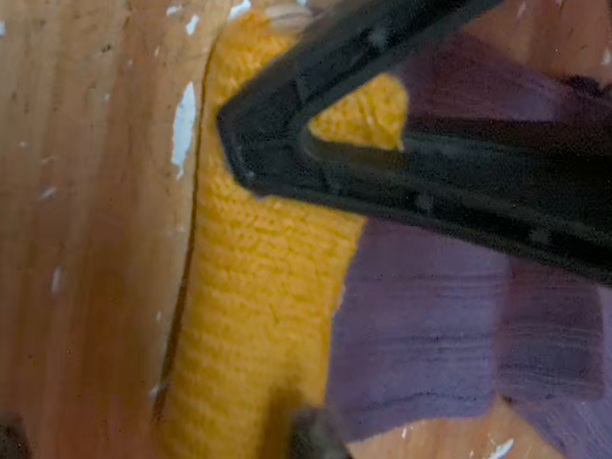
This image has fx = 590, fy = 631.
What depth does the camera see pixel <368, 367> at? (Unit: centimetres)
~15.7 cm.

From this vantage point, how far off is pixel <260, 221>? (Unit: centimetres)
~11.1 cm.

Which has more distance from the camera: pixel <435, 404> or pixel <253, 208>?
Pixel <435, 404>.

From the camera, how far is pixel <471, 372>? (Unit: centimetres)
~18.7 cm.

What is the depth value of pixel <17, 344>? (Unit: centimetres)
~9.9 cm.

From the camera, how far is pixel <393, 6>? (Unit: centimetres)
~8.0 cm.

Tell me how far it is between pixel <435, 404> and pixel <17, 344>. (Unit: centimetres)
~11.7 cm.

